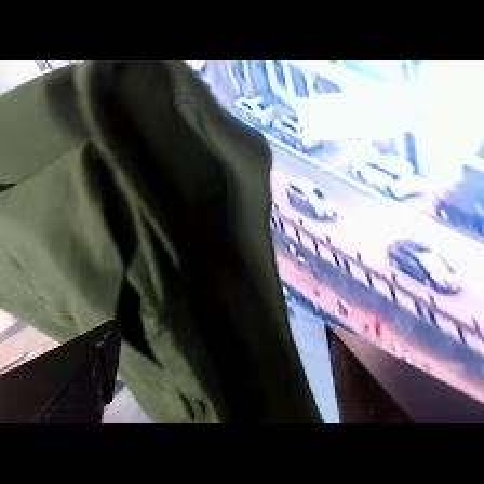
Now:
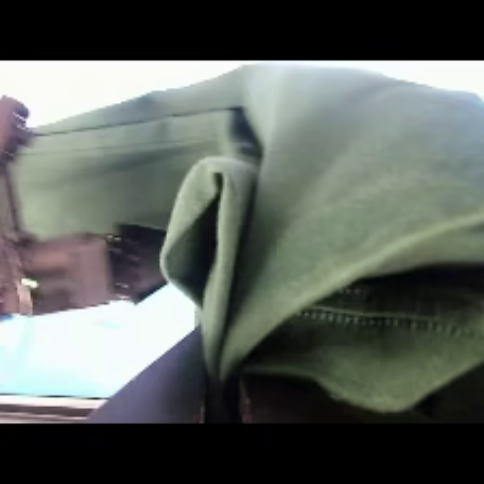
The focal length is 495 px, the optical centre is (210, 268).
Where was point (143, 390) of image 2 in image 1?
on the gripper
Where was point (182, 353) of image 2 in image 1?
on the gripper
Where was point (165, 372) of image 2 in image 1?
on the gripper
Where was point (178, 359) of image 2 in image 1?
on the gripper
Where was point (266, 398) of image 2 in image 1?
on the gripper
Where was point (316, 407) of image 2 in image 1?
on the gripper
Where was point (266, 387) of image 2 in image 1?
on the gripper
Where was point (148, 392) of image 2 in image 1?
on the gripper
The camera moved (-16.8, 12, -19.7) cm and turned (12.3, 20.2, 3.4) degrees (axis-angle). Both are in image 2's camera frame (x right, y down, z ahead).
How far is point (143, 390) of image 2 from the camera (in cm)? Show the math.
Match in image 1: it moves with the camera, so can't triangulate
Depth ≈ 11.4 cm
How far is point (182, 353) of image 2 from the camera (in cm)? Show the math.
Match in image 1: it moves with the camera, so can't triangulate
Depth ≈ 13.5 cm
